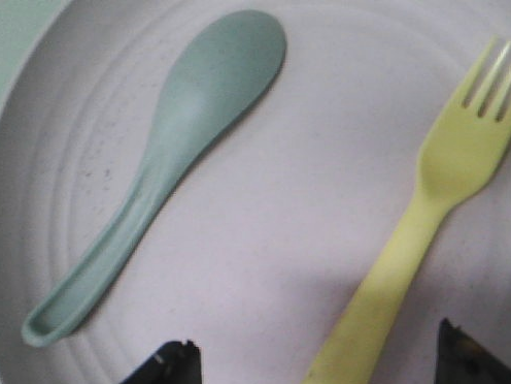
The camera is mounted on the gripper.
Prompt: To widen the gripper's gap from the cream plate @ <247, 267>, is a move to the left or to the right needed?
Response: right

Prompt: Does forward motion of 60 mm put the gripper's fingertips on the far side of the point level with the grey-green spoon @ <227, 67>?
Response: no

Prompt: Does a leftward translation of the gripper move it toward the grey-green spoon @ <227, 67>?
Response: yes

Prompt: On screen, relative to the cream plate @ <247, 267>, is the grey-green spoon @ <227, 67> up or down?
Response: up

